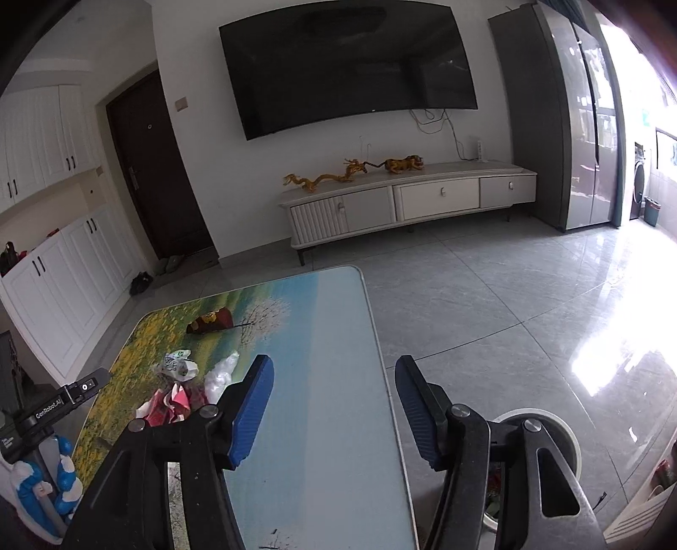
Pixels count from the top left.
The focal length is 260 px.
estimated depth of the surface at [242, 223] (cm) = 168.2
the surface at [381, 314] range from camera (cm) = 109.3
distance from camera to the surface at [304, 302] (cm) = 46.4
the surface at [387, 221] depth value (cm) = 149.7
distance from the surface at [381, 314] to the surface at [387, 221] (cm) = 67.0
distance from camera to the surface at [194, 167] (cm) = 141.3
